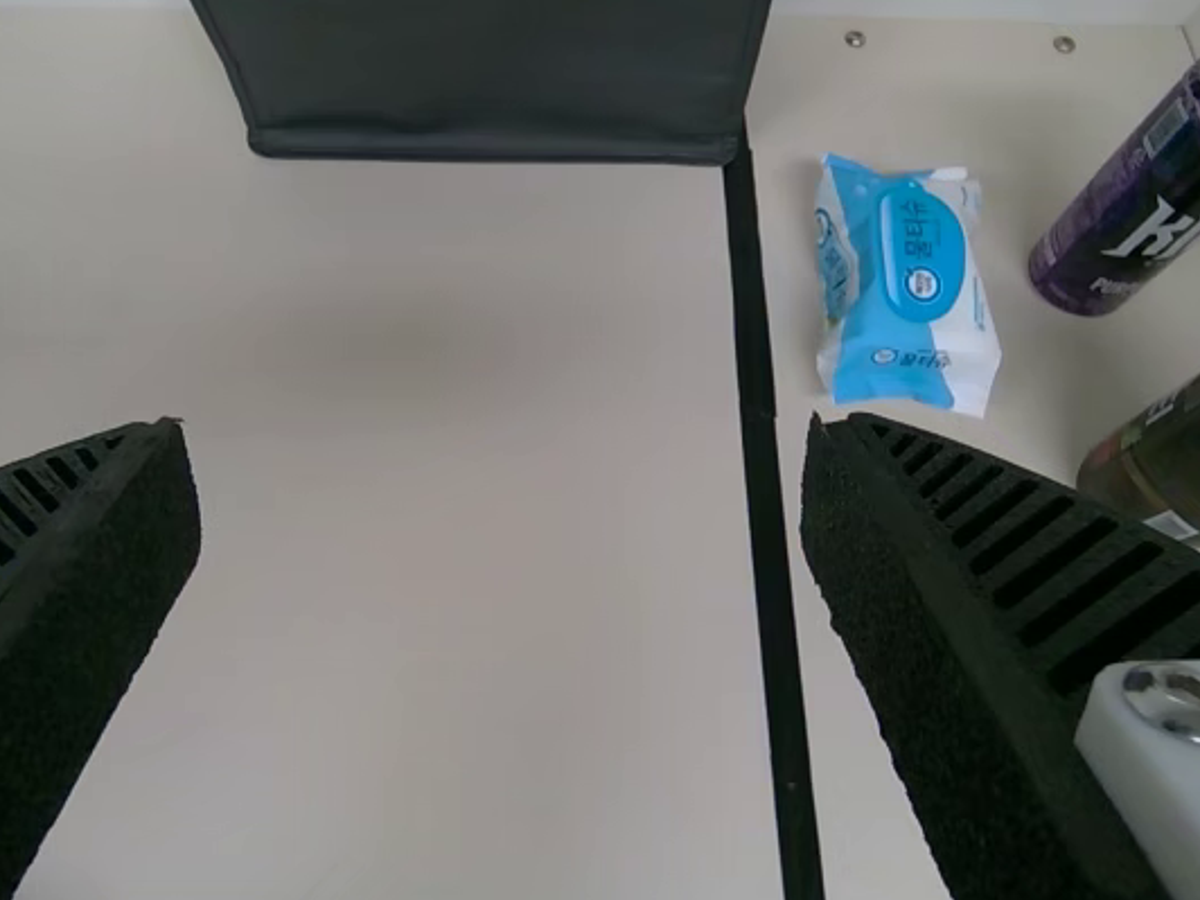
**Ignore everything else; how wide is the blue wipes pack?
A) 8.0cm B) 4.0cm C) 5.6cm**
A)

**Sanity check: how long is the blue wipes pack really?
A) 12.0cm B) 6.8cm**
A)

